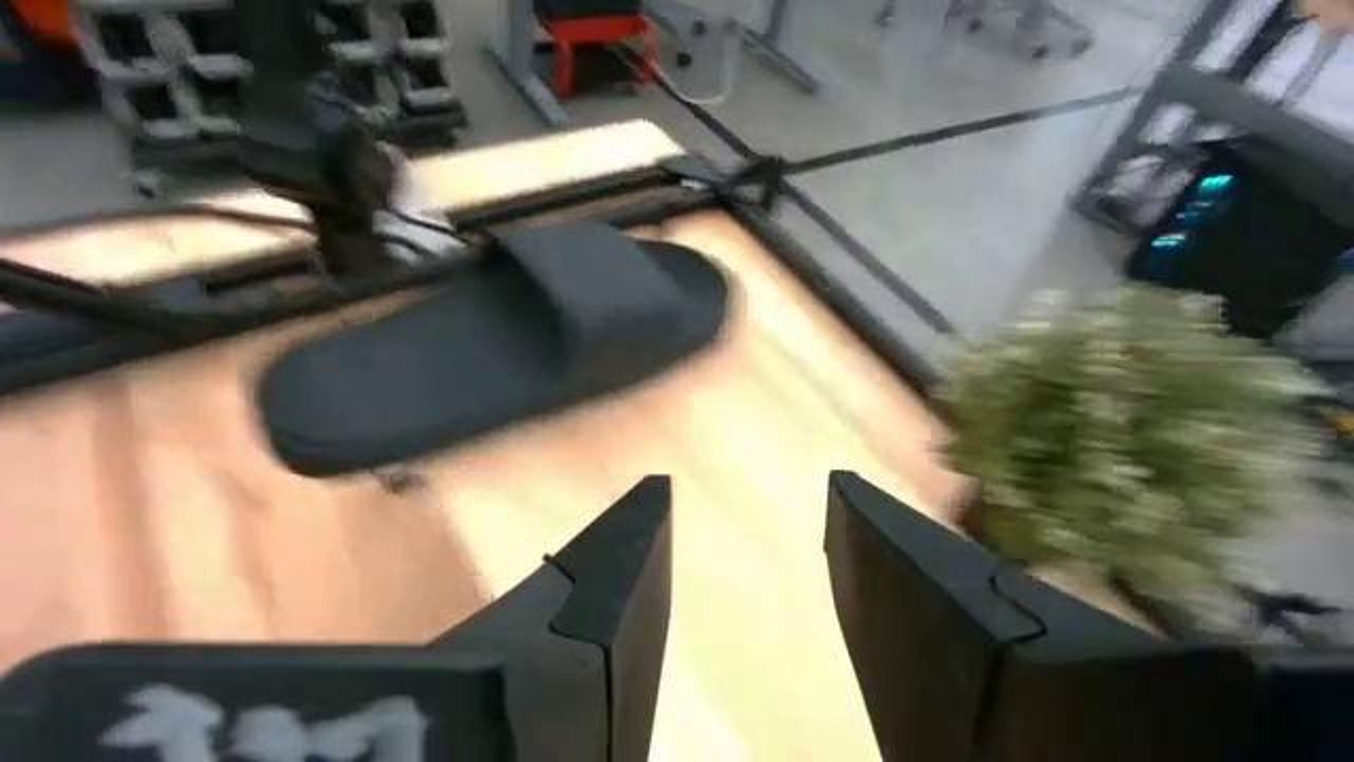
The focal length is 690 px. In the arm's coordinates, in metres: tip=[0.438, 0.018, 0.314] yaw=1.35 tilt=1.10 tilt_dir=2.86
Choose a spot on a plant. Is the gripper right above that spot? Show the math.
Plant: at (1130, 443)
Going straight down, the gripper lands: below the picture
Error right in the picture ≈ 0.224 m
Error up in the picture ≈ 0.142 m
Picture right, in the arm's axes = (cos(yaw), sin(yaw)) = (cos(1.35), sin(1.35)) = (0.219, 0.976)
Picture up, in the arm's axes = (-sin(yaw), cos(yaw)) = (-0.976, 0.219)
Move = error right × picture right + error up × picture up = 0.224 × (0.219, 0.976) + 0.142 × (-0.976, 0.219) = (-0.090, 0.250) m
Goal = tip + move = (0.438, 0.018) + (-0.090, 0.250) = (0.348, 0.268) m
Length of the move = √((-0.090)² + 0.250²) = 0.266 m
Lined up (within 0.02 m)? 0.266 ≥ 0.02, so no
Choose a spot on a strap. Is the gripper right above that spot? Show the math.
Strap: at (614, 295)
Going straight down, the gripper lands: below the picture
Error right in the picture ≈ -0.028 m
Error up in the picture ≈ 0.186 m
Picture right, in the arm's axes = (cos(yaw), sin(yaw)) = (cos(1.35), sin(1.35)) = (0.219, 0.976)
Picture up, in the arm's axes = (-sin(yaw), cos(yaw)) = (-0.976, 0.219)
Move = error right × picture right + error up × picture up = -0.028 × (0.219, 0.976) + 0.186 × (-0.976, 0.219) = (-0.188, 0.013) m
Goal = tip + move = (0.438, 0.018) + (-0.188, 0.013) = (0.250, 0.031) m
Length of the move = √((-0.188)² + 0.013²) = 0.188 m
Lined up (within 0.02 m)? 0.188 ≥ 0.02, so no
